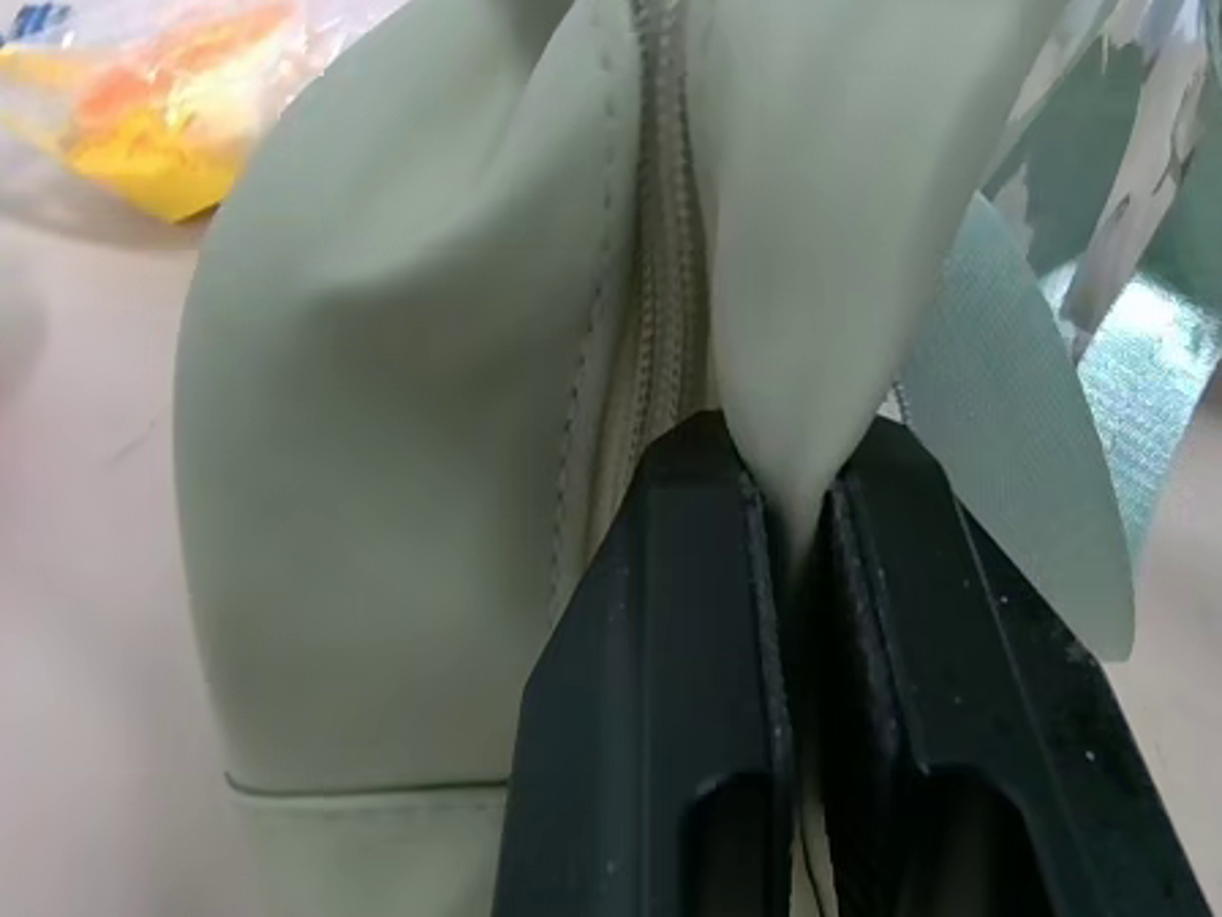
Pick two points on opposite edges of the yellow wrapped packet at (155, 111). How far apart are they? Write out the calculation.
Actual size ≈ 9.9 cm
Edge pixels: (44, 152), (338, 45)
Size in pixels = √((338 − 44)² + (152 − 45)²) = 313 px
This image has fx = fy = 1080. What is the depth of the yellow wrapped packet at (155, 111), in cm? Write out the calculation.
Depth = focal length × actual size ÷ size in pixels = 1080 × 9.9 ÷ 313 = 34.2 cm
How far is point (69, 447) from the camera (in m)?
0.28
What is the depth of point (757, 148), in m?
0.08
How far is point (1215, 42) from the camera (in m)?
0.18
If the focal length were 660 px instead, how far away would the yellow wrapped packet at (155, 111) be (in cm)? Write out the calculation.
Depth = focal length × actual size ÷ size in pixels = 660 × 9.9 ÷ 313 = 20.9 cm
